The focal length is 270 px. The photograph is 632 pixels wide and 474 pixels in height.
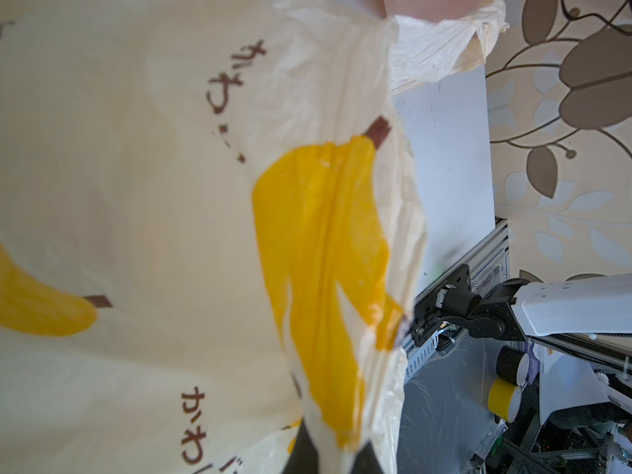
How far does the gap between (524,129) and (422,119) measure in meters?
0.312

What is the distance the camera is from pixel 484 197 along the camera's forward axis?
0.565 meters

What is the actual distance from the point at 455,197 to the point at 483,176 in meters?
0.121

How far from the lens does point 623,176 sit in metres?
0.453

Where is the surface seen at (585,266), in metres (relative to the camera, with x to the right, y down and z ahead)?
(0.607, 0.062, 0.546)

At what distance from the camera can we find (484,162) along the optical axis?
55.1 centimetres

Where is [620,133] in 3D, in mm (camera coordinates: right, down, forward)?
(557, -178, 439)

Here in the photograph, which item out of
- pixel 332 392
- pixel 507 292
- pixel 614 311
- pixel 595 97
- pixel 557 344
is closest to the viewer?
pixel 332 392

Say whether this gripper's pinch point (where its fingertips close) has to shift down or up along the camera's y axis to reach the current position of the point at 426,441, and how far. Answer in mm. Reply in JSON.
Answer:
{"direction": "down", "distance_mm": 337}

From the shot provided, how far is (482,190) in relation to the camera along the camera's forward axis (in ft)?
1.827

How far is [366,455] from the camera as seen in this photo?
0.195ft

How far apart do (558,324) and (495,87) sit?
50.7cm

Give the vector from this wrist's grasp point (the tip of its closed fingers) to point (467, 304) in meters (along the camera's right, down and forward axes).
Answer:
(0.257, 0.058, 0.344)

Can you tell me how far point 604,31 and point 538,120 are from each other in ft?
0.499

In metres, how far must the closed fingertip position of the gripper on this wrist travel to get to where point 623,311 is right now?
0.351

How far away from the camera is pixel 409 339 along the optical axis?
46.3cm

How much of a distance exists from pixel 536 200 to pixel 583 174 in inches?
3.76

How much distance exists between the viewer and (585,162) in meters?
0.490

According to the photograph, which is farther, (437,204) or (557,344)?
(557,344)

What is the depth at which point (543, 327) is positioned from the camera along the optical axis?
0.323 metres

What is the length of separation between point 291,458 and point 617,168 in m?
0.721

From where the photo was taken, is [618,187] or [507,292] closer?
[507,292]

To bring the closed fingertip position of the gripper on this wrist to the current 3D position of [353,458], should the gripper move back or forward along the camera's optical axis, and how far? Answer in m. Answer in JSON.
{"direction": "back", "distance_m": 0.035}

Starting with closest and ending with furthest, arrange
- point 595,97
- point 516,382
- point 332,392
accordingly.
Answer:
1. point 332,392
2. point 595,97
3. point 516,382

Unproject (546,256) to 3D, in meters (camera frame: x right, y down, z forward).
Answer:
(0.565, 0.045, 0.604)

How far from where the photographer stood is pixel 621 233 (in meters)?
0.479

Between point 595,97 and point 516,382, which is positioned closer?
point 595,97
